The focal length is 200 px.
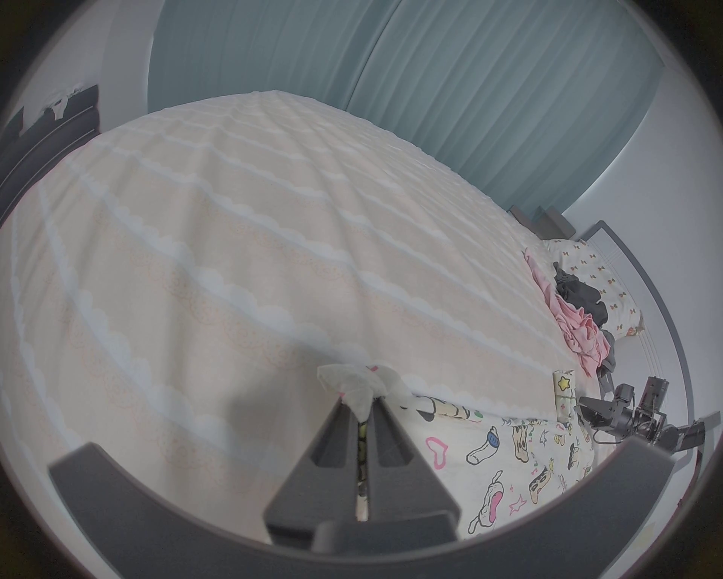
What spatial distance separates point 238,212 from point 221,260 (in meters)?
0.059

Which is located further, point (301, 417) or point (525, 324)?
point (525, 324)

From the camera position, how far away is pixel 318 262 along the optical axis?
0.534 feet

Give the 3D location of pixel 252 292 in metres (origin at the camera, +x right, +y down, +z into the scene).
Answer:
(-0.075, 0.002, 0.125)

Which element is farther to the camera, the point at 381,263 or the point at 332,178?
the point at 332,178

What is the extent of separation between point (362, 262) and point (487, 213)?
646mm

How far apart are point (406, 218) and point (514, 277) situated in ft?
0.954

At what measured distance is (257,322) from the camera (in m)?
0.116

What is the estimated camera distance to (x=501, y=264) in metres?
0.363

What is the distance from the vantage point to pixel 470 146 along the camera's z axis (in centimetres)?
89.1

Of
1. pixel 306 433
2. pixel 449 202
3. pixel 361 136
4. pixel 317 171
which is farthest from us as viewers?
pixel 361 136

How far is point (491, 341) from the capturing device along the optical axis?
20.4 centimetres

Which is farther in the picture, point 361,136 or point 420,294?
point 361,136

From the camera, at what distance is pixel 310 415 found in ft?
0.324

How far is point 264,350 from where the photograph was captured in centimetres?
10.9

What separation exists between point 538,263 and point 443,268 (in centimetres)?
65.3

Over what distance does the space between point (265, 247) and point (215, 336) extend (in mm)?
80

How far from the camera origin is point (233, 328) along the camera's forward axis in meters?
0.107

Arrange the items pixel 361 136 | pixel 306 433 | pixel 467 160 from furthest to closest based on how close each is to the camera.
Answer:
pixel 467 160 → pixel 361 136 → pixel 306 433

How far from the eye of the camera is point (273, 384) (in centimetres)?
10.0

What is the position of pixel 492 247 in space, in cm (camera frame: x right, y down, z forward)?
(30.3, -9.7, 39.2)

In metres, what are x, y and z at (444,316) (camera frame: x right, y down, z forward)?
(0.087, 0.028, 0.192)

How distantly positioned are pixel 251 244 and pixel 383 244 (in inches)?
5.33
